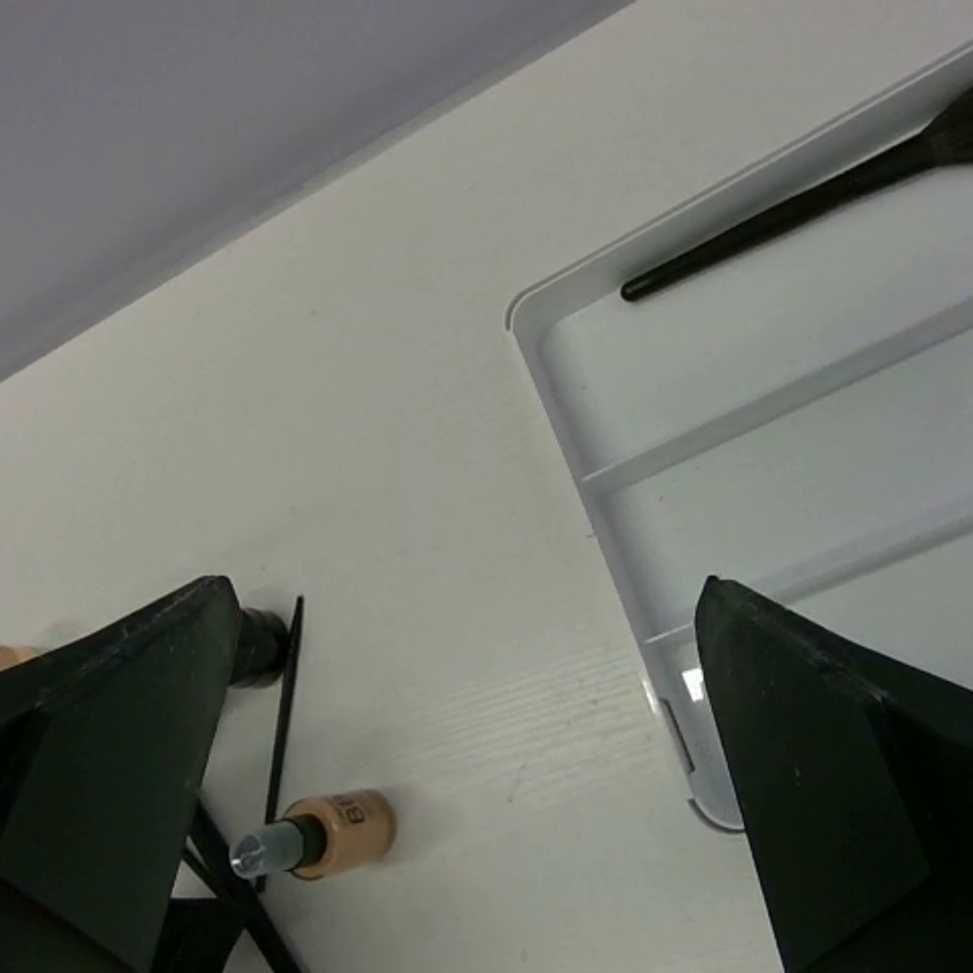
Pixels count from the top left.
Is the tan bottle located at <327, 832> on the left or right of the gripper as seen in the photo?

left

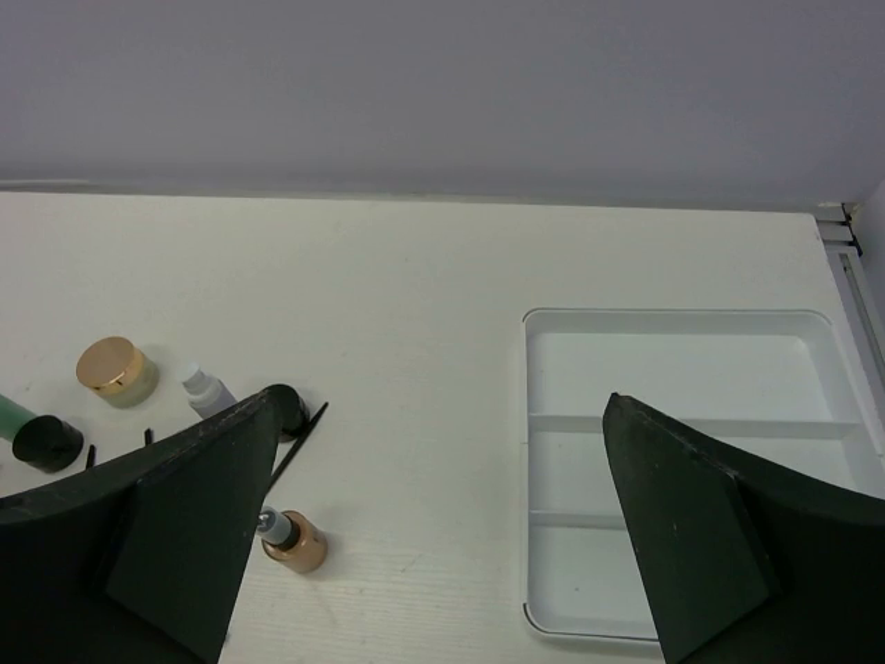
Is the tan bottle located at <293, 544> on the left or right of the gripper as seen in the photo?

left

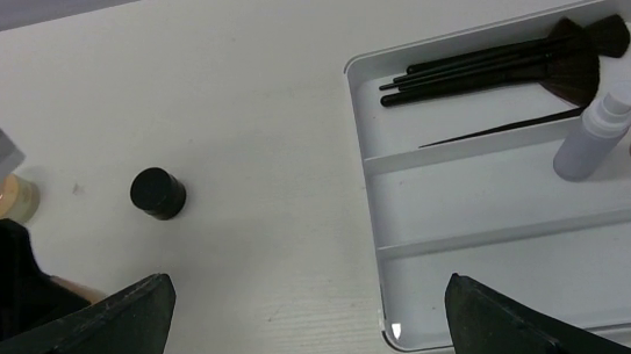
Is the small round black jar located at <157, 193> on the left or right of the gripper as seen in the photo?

left

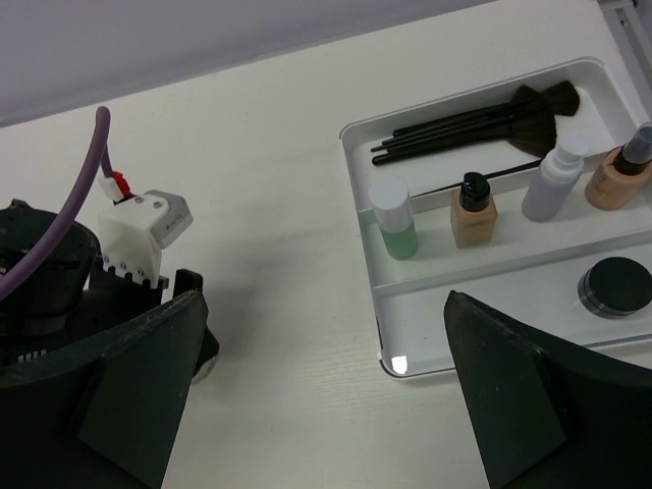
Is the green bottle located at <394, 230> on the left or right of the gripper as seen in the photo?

right

